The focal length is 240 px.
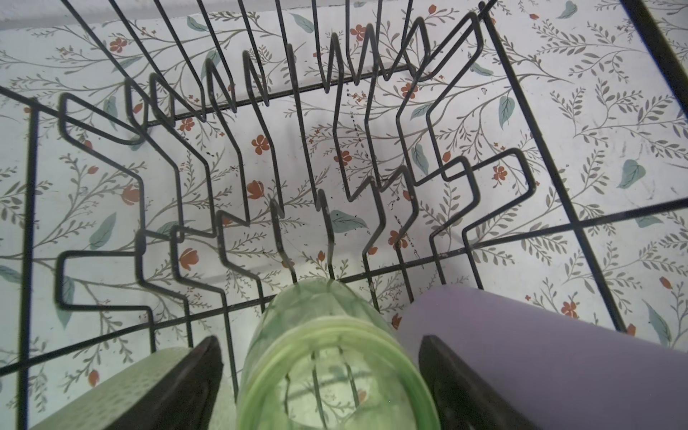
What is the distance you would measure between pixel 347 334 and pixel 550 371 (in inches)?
2.37

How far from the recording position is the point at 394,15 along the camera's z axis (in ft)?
0.804

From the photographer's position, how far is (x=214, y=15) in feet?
0.802

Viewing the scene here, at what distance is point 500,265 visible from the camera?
196mm

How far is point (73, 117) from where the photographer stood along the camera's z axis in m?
0.221

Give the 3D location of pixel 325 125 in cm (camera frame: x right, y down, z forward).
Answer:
(0.2, -7.4, 21.9)

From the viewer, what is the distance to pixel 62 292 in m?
0.191

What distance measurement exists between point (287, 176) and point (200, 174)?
0.247 ft

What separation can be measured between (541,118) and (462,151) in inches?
3.33

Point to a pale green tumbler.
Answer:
(327,357)

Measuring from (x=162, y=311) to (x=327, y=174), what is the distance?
0.166 meters

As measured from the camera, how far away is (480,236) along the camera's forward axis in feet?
0.658

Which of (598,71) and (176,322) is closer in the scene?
(176,322)

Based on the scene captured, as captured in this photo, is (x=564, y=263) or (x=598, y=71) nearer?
(x=564, y=263)

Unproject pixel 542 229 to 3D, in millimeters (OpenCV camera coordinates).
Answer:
(185, 13, 202)

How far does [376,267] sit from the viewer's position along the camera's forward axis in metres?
0.195

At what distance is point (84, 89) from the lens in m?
0.228
